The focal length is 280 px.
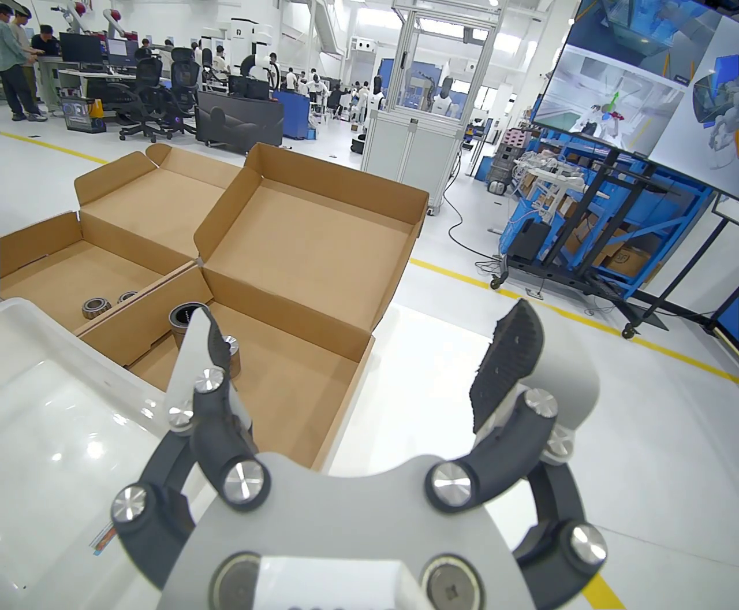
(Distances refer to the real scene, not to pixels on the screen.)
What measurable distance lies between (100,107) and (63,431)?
4.492m

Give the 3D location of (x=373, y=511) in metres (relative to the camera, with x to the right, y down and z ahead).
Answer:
(0.003, 0.044, 0.055)

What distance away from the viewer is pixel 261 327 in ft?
1.530

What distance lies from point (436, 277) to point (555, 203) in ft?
3.651

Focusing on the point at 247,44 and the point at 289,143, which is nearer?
the point at 247,44

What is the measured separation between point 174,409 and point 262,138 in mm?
3989

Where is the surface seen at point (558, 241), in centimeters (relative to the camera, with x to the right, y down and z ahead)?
(140.7, -37.8, 191.0)

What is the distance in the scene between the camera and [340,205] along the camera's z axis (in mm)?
477

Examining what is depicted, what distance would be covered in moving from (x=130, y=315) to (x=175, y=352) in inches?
3.05

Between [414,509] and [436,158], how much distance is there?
2943mm

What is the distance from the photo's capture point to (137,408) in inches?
11.98

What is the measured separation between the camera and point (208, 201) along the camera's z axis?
58.0 centimetres

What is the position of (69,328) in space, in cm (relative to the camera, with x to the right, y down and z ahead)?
(-43.1, 5.0, 38.9)

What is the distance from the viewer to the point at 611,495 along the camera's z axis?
0.903 m

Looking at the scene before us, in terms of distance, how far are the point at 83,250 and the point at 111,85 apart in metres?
4.072

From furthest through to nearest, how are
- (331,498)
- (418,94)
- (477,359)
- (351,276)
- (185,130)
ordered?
1. (185,130)
2. (418,94)
3. (477,359)
4. (351,276)
5. (331,498)

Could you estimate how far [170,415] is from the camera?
0.265ft

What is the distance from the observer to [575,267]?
207.8 centimetres

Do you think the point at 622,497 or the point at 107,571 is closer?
the point at 107,571

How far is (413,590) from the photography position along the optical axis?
4.4cm

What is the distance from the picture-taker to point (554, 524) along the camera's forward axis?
64mm

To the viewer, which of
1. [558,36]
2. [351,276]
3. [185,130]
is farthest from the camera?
[558,36]

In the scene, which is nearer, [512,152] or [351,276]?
[351,276]
